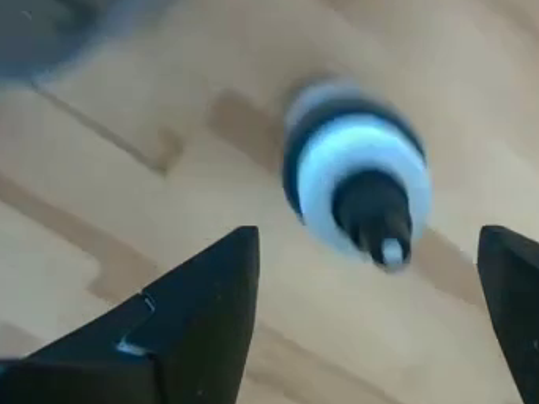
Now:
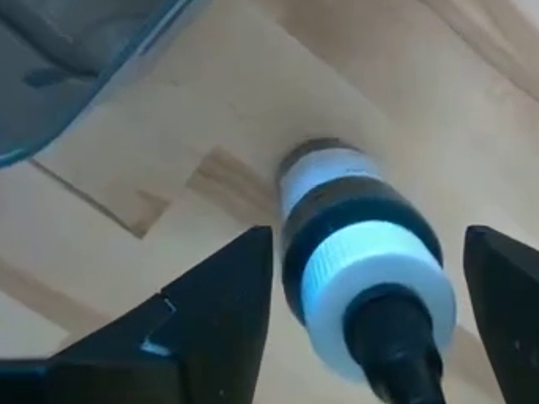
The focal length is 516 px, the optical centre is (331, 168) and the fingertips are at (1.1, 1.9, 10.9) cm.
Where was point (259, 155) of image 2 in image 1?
[267, 91]
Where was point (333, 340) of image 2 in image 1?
[323, 217]
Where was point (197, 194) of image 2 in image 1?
[212, 133]
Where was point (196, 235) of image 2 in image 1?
[213, 172]
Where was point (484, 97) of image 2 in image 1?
[480, 34]
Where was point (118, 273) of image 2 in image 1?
[143, 210]
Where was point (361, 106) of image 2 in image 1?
[364, 45]
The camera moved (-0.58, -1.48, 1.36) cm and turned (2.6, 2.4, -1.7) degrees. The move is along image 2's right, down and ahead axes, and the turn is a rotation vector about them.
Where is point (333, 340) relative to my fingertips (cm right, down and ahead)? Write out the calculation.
Match in image 1: (323, 217)
Lens distortion: small
Without the rotation = (323, 217) rotated by (-2.6, -2.4, 1.7) degrees = (299, 240)
Shift in y = 240 − 340 = -100 px
Pixels from centre = 240 − 168 = 72 px
Depth = (focal length × move down − pixels from centre × move ahead) / shift = (516 × (-1.48) − 72 × 1.36) / (-100) = (-763.68 − 97.92) / (-100) = -861.6 / (-100) = 8.6 cm
Right of the camera = (x − centre x) × depth / focal length = (333 − 331) × 8.6 / 516 = 0.0 cm
Down from the camera = (y − centre y) × depth / focal length = (340 − 168) × 8.6 / 516 = 2.9 cm
From the fingertips = (right, down, depth) − fingertips = (0.0, 2.9, 8.6) − (1.1, 1.9, 10.9) = (-1.1, 1.0, -2.3) cm
Would closing now pinch that exact spot? maybe
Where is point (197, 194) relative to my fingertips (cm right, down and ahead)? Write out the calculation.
Match in image 1: (212, 133)
Lens distortion: small
Without the rotation = (212, 133) rotated by (-2.6, -2.4, 1.7) degrees = (190, 152)
Shift in y = 152 − 194 = -42 px
Pixels from centre = 152 − 168 = -16 px
Depth = (focal length × move down − pixels from centre × move ahead) / shift = (516 × (-1.48) − (-16) × 1.36) / (-42) = (-763.68 − (-21.76)) / (-42) = -741.92 / (-42) = 17.7 cm
Right of the camera = (x − centre x) × depth / focal length = (197 − 331) × 17.7 / 516 = -4.6 cm
Down from the camera = (y − centre y) × depth / focal length = (194 − 168) × 17.7 / 516 = 0.9 cm
From the fingertips = (right, down, depth) − fingertips = (-4.6, 0.9, 17.7) − (1.1, 1.9, 10.9) = (-5.7, -1.0, 6.8) cm
Would closing now pinch that exact spot? no
